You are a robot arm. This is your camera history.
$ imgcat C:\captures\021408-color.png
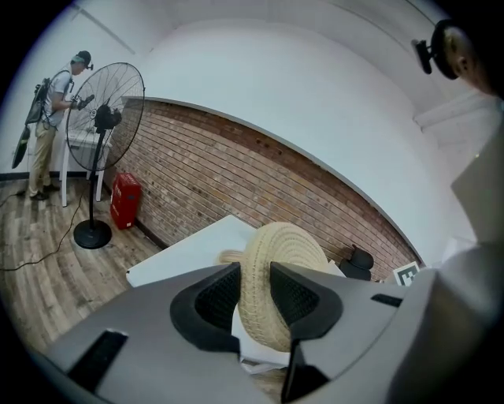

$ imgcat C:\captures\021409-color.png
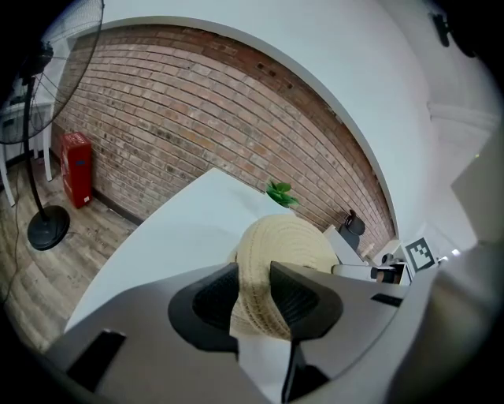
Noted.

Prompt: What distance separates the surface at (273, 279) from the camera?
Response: approx. 10.0 centimetres

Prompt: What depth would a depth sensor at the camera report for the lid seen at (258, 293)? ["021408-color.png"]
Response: approx. 9.5 centimetres

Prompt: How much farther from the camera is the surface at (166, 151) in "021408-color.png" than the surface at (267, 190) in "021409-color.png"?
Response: 54.6 centimetres

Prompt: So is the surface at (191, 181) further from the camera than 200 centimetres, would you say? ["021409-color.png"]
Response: nope

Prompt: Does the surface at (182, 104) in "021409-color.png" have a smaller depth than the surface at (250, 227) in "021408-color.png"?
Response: yep

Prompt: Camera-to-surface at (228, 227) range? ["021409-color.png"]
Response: approx. 32.1 centimetres

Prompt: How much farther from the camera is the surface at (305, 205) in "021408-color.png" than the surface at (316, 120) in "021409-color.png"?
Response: 32.2 centimetres

